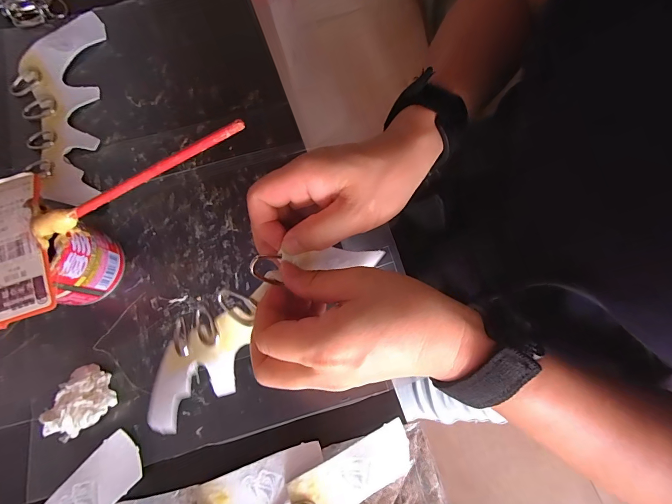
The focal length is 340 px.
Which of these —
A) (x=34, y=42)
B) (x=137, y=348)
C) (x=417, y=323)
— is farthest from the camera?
(x=34, y=42)

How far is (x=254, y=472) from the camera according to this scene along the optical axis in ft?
0.825

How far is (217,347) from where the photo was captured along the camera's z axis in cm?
24.1

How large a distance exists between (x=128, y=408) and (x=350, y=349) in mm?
208

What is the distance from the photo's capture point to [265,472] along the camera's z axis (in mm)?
253

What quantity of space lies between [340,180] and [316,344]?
0.092 metres

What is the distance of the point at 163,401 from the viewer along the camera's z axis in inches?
10.25

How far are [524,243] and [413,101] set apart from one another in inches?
5.47

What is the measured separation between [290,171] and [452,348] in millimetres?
132

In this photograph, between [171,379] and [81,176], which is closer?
[171,379]

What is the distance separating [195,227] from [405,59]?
1.285 metres

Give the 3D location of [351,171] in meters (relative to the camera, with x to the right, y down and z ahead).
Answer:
(0.009, -0.046, 0.197)

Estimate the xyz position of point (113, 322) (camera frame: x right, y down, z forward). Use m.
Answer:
(-0.183, 0.058, 0.284)

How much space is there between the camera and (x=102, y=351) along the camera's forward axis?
0.278 metres

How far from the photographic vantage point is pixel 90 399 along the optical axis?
251 mm

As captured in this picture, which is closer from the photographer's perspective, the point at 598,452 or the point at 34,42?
the point at 598,452

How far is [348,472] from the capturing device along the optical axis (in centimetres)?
24.7

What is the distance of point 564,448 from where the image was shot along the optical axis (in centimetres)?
19.0

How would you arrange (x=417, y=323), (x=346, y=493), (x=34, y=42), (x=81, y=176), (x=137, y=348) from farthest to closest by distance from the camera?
(x=34, y=42), (x=81, y=176), (x=137, y=348), (x=346, y=493), (x=417, y=323)

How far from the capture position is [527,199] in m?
0.269

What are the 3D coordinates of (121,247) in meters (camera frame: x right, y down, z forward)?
(-0.185, -0.004, 0.298)

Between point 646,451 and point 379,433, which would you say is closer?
point 646,451

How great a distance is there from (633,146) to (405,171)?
0.168 metres
